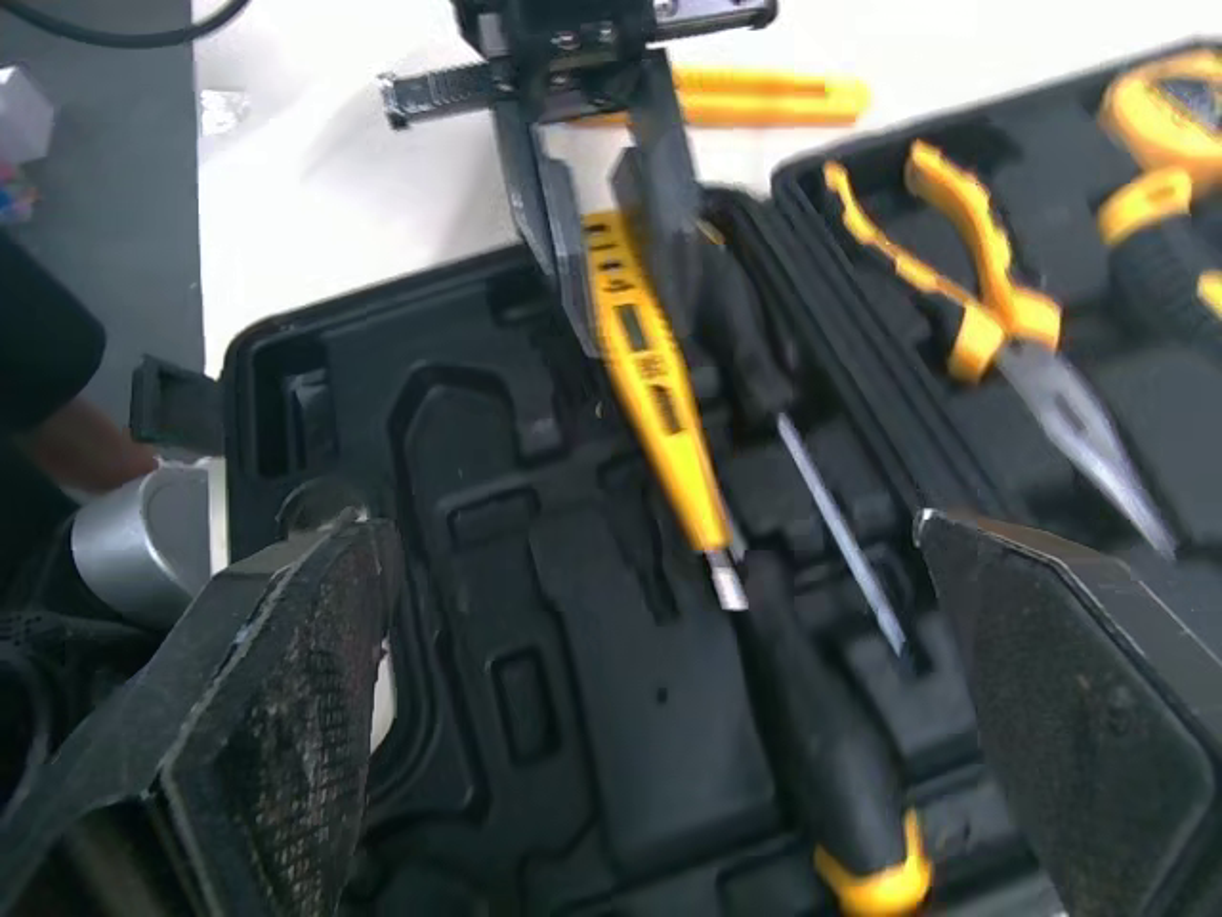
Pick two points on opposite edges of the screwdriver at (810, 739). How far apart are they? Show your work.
Actual span ≈ 2.3 cm
Opposite edges: (776, 752), (869, 717)
Span in the image = sqrt((869 - 776)^2 + (752 - 717)^2) = 99 px
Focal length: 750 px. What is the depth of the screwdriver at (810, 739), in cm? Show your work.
Depth = focal length * actual span / span in the image = 750 * 2.3 / 99 = 17.4 cm
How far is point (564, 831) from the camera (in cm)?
17.7
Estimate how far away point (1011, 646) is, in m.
0.079
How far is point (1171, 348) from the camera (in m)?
0.223
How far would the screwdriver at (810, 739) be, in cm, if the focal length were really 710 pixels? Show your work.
Depth = focal length * actual span / span in the image = 710 * 2.3 / 99 = 16.5 cm
